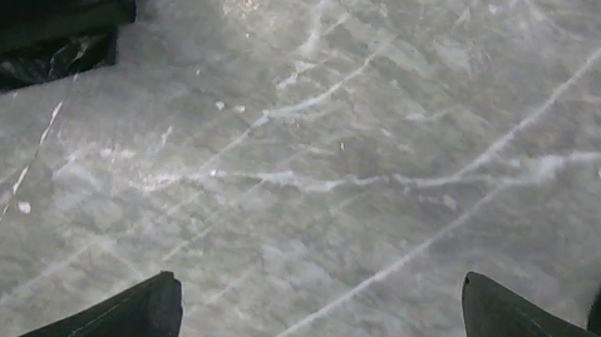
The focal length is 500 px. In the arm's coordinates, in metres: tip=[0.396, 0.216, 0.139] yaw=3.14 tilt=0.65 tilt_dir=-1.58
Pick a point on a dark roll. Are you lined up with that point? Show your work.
Dark roll: pixel (29, 11)
Where the gripper would land, going straight down: (329, 205)
Gap right in the image ≈ -0.134 m
Gap up in the image ≈ 0.095 m
Image right, in the arm's axes = (cos(yaw), sin(yaw)) = (cos(3.14), sin(3.14)) = (-1.000, 0.002)
Image up, in the arm's axes = (-sin(yaw), cos(yaw)) = (-0.002, -1.000)
Move = gap right × image right + gap up × image up = -0.134 × (-1.000, 0.002) + 0.095 × (-0.002, -1.000) = (0.134, -0.095) m
New position = tip + move = (0.396, 0.216) + (0.134, -0.095) = (0.530, 0.121) m
Length of the move = √(0.134² + (-0.095)²) = 0.164 m
Lined up (within 0.02 m)? 0.164 ≥ 0.02, so no
